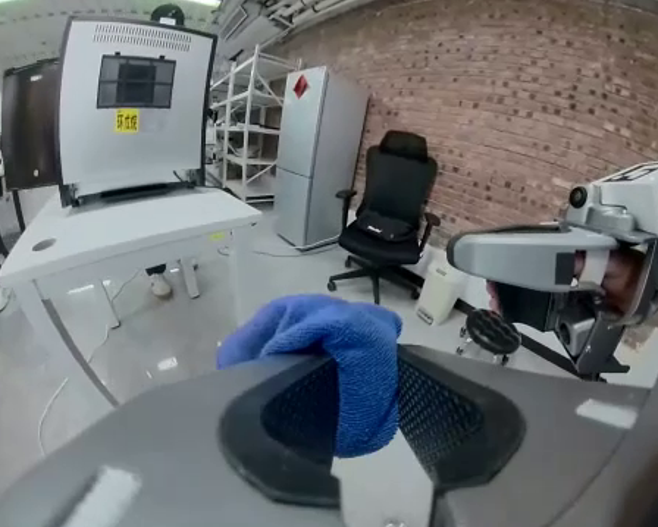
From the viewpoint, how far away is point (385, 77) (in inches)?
58.92

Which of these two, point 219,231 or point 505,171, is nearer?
point 219,231

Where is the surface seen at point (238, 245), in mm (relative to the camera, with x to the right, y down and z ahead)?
(-240, -43, 578)

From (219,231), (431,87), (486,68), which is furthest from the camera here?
(431,87)

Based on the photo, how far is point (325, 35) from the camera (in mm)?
1867

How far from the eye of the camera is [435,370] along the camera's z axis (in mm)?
75

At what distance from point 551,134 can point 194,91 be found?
5.669ft

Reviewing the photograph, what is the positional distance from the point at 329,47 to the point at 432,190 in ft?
6.924

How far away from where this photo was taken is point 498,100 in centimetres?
93.6

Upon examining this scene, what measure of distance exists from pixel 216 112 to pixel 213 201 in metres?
4.393

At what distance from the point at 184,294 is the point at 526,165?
2303 millimetres

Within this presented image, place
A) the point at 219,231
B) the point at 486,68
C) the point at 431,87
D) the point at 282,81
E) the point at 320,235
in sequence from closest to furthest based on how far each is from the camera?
the point at 219,231 < the point at 486,68 < the point at 431,87 < the point at 320,235 < the point at 282,81

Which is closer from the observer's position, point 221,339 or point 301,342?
point 301,342

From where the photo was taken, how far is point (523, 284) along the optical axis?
9.3 centimetres

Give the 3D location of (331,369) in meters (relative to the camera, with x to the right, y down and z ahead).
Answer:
(0.000, 0.046, 0.093)

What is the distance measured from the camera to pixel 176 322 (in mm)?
1149

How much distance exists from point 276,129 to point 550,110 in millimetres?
2839

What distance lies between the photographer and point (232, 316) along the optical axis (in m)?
1.272

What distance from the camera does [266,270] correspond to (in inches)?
67.97

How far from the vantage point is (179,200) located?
586 millimetres

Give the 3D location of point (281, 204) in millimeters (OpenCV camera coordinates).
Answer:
(-457, -545, 2045)

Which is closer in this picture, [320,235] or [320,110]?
[320,110]

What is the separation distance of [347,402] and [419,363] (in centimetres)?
3.9
